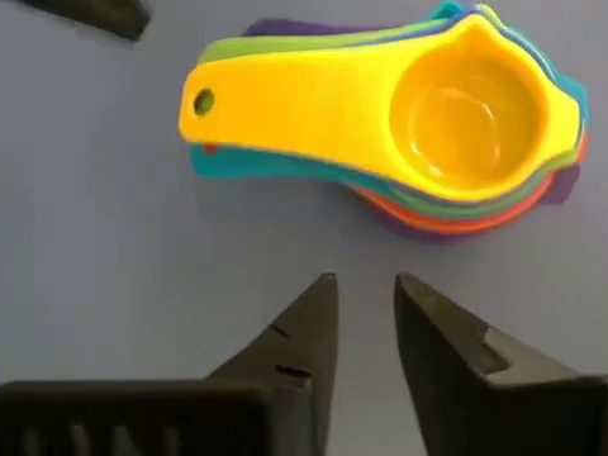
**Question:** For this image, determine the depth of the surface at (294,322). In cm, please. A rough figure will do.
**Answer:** Its depth is about 8 cm.

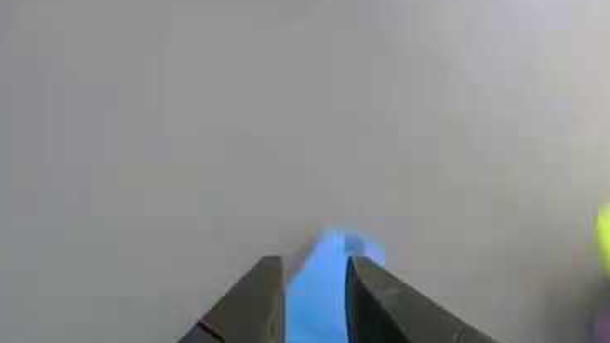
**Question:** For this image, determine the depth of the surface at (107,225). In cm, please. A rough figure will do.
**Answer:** Its depth is about 23 cm.

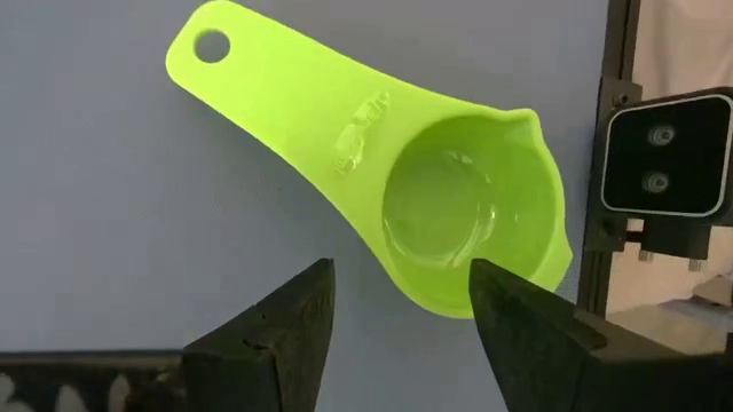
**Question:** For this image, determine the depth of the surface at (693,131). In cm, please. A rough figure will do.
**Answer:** Its depth is about 12 cm.

